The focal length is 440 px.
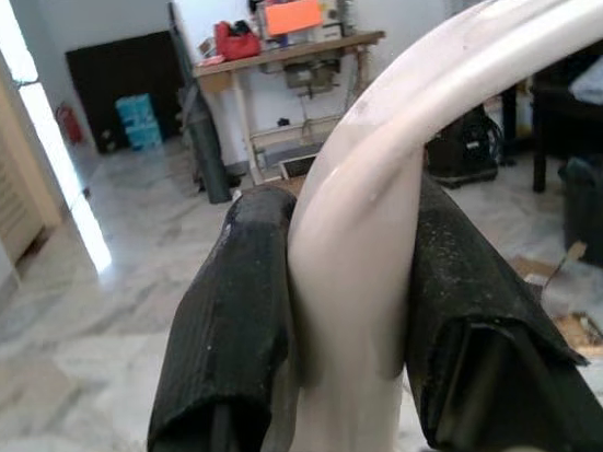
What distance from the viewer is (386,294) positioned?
0.067 meters

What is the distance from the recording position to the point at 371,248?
64 millimetres

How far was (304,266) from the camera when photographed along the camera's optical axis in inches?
2.64

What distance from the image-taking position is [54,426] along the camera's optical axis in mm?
1090

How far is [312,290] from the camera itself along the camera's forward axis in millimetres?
68

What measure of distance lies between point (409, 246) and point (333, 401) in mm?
31

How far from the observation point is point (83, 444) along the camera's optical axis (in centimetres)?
103.0

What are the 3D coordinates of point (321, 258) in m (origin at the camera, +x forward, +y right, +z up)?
(0.065, 0.003, -0.005)

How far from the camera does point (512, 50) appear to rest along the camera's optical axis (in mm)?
91

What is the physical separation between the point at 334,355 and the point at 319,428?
0.72 inches

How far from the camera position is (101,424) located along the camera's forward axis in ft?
3.527

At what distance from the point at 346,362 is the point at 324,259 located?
0.064 feet

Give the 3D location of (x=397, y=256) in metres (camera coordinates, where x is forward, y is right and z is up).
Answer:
(0.066, 0.014, -0.004)

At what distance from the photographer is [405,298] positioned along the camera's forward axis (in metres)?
0.068

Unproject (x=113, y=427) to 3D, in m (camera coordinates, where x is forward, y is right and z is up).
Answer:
(1.061, -0.447, -0.477)
